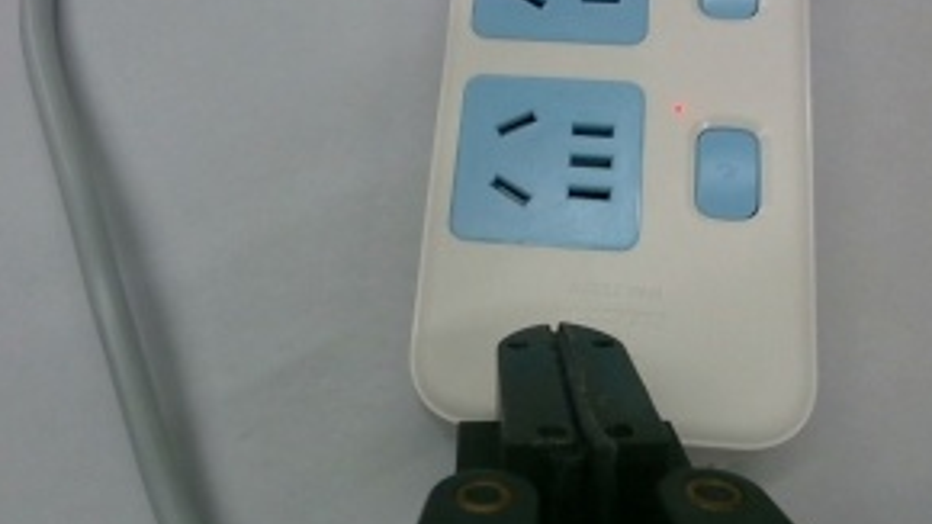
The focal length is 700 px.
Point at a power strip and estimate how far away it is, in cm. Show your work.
Pixel: (618, 197)
Endpoints: (429, 199), (811, 199)
Size in the image = 811 - 429 = 382 px
True size ≈ 6.9 cm
Depth = focal length · true size / size in the image = 700 · 6.9 / 382 = 12.6 cm
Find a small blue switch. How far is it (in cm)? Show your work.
Pixel: (727, 146)
Endpoints: (699, 175), (760, 175)
Size in the image = 760 - 699 = 61 px
True size ≈ 1.1 cm
Depth = focal length · true size / size in the image = 700 · 1.1 / 61 = 12.6 cm
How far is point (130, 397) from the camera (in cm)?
14.3
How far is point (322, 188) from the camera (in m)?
0.162
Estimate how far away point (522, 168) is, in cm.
12.9
